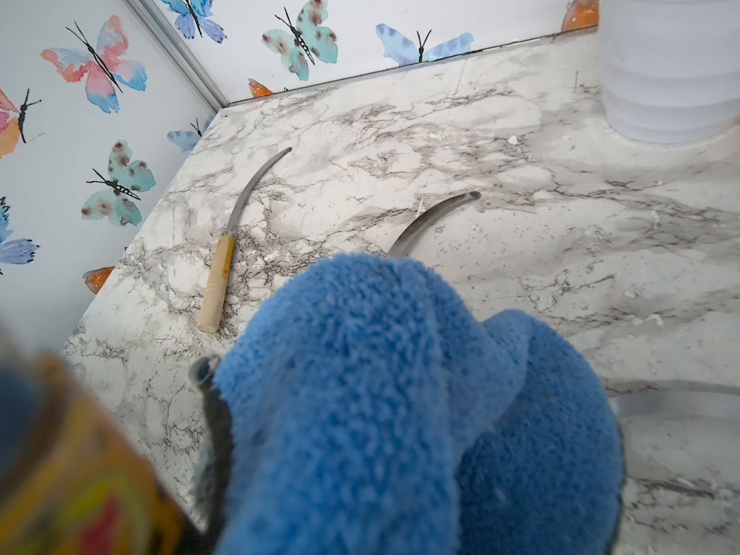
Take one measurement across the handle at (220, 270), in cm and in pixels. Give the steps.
Physical span ≈ 12.6 cm
Opposite edges: (206, 333), (229, 235)
Span in the image = √((229 − 206)² + (333 − 235)²) = 101 px
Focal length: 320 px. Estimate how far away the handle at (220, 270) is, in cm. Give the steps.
Distance = focal length × physical span ÷ span in the image = 320 × 12.6 ÷ 101 = 39.9 cm
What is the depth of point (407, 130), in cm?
40.4
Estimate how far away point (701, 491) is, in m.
0.169
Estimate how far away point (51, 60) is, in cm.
50.8
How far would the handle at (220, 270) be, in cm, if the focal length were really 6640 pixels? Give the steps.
Distance = focal length × physical span ÷ span in the image = 6640 × 12.6 ÷ 101 = 828.4 cm
